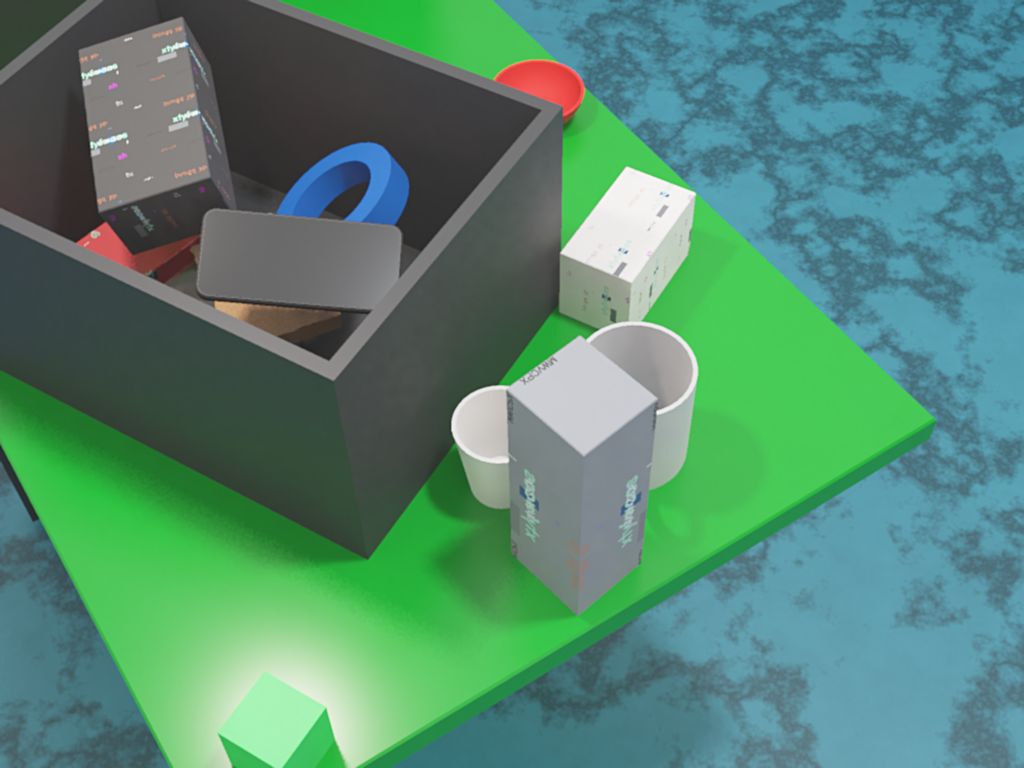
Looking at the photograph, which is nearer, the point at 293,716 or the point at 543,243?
the point at 293,716

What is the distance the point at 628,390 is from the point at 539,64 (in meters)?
0.572

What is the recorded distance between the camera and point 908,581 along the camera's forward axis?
1.769m

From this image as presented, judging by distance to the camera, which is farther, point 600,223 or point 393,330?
point 600,223

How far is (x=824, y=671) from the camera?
5.560 ft

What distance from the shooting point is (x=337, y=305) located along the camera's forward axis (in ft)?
3.310

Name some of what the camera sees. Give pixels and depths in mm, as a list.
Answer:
- cube (276, 728): 922 mm
- phone (296, 261): 1014 mm

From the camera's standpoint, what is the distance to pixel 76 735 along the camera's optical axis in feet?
5.451

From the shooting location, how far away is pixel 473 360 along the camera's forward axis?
108.9 centimetres

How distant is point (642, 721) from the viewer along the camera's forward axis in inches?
65.32

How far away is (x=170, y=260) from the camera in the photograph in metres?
1.152

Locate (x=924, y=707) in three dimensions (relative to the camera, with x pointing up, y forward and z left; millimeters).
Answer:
(-385, 1664, -491)

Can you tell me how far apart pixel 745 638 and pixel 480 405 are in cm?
78.5

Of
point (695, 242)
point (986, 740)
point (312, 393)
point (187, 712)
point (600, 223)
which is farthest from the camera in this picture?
point (986, 740)

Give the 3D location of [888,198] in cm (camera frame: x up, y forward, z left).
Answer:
(29.1, 219.1, -59.0)

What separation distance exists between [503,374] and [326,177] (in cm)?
21.6

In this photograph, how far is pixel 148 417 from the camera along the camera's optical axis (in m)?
1.086

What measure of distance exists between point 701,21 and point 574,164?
1.256 m
